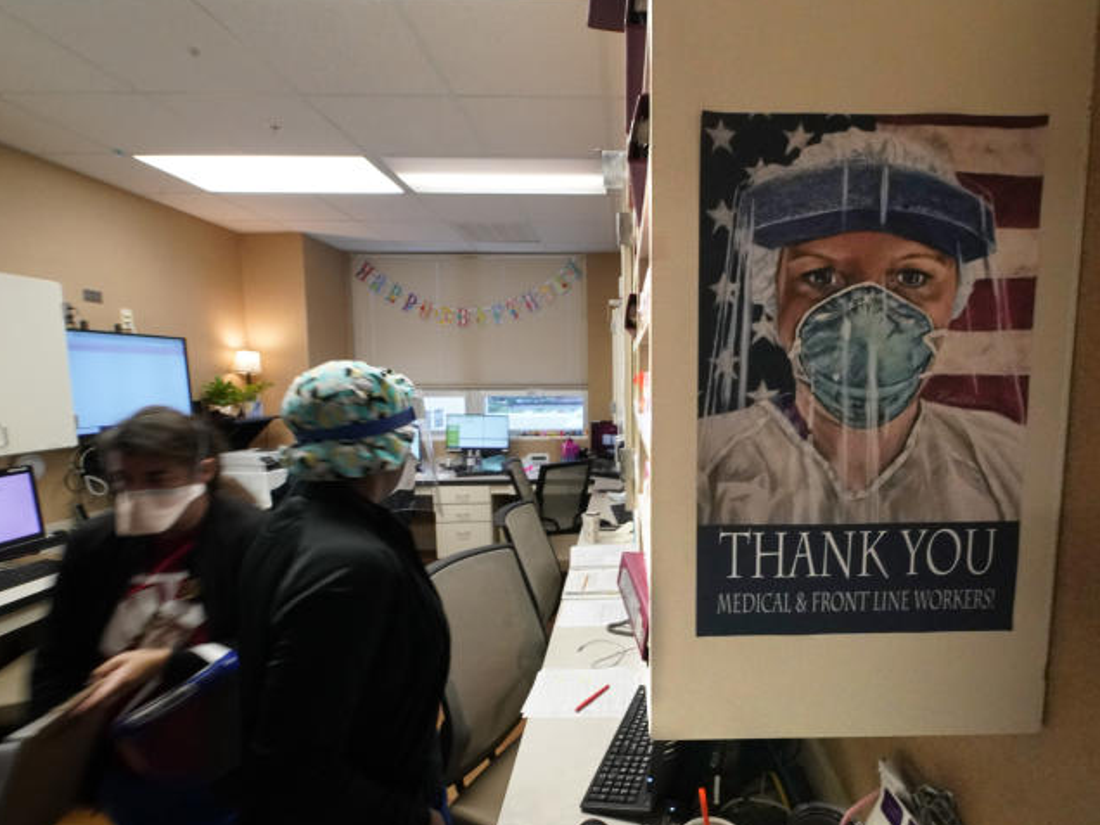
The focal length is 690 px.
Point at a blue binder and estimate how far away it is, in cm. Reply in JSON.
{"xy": [185, 727], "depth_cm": 118.0}
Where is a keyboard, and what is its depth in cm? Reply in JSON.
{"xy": [630, 770], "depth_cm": 120.7}
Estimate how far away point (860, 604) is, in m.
0.651
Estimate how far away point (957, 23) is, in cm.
60.2
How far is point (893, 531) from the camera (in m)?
0.644
